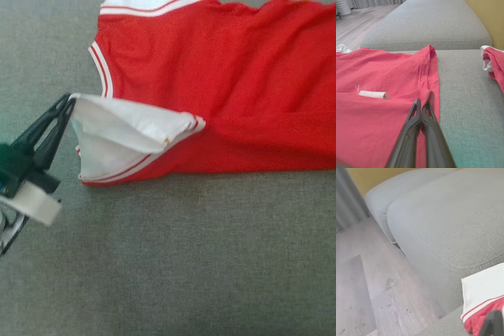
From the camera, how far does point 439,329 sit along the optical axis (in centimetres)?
30.9

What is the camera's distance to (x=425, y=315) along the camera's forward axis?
3.524 feet

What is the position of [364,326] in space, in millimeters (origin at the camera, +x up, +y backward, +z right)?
(-324, -1220, -235)

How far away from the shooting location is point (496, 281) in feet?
1.025

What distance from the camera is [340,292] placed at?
1.730m

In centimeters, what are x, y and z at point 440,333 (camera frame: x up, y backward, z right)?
(-9.2, -30.0, 2.2)

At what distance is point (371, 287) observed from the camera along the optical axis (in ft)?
5.202

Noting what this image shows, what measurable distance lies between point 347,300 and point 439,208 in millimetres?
930

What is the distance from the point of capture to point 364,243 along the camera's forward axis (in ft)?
8.320

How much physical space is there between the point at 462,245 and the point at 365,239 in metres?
2.132

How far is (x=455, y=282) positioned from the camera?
54.3 cm

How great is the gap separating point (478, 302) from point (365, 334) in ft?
3.121

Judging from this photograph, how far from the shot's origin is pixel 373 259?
6.566 feet

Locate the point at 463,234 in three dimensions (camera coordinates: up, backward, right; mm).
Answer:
(39, -599, 95)

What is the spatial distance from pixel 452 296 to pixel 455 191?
49.9 cm

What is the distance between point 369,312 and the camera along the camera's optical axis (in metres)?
1.318

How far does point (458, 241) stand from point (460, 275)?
0.308 ft
